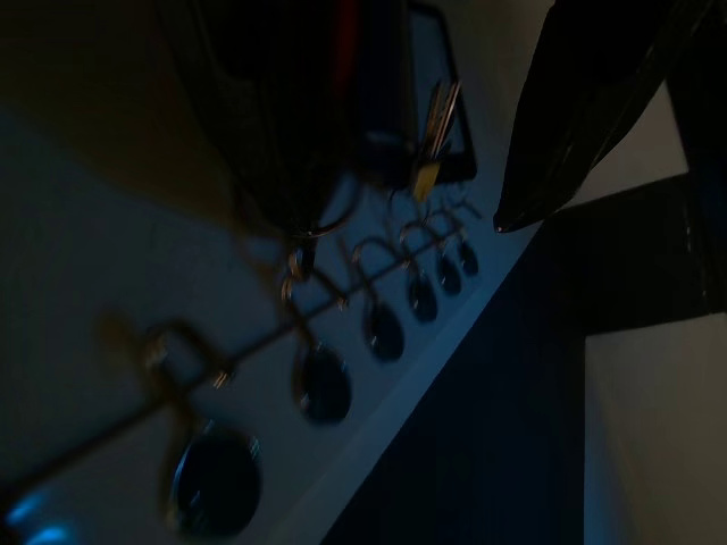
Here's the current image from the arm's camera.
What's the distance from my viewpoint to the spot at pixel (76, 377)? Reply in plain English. Maybe 3.0 inches.
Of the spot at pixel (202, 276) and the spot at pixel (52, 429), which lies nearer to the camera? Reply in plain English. The spot at pixel (52, 429) sits closer.
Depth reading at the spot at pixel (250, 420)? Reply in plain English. It's roughly 4.0 inches from the lens.
